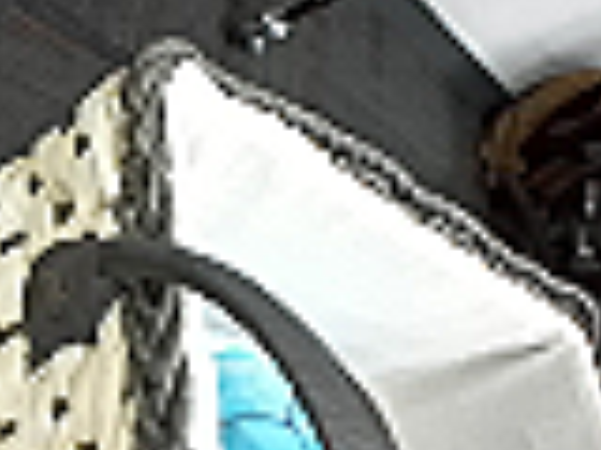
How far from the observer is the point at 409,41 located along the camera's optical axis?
185.6cm

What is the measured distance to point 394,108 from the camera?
173.0 centimetres

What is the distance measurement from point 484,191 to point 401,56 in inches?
19.05

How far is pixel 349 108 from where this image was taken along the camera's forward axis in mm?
1559

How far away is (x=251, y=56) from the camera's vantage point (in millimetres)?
1320

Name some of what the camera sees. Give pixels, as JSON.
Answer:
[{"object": "dark arched handle", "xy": [244, 326]}]

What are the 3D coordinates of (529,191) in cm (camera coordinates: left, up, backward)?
(-65.5, 9.4, -204.7)

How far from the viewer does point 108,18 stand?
105.1 centimetres

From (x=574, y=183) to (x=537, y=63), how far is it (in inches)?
15.85

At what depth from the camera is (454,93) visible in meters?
2.043

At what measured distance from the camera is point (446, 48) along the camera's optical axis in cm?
189.7

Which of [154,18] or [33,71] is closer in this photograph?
[33,71]

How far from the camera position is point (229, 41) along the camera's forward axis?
1.280 metres

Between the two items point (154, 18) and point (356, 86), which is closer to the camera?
point (154, 18)

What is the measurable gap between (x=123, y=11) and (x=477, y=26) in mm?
1071

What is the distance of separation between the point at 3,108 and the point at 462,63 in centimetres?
139.5

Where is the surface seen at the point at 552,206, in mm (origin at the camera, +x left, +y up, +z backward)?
(-761, 53, -2166)
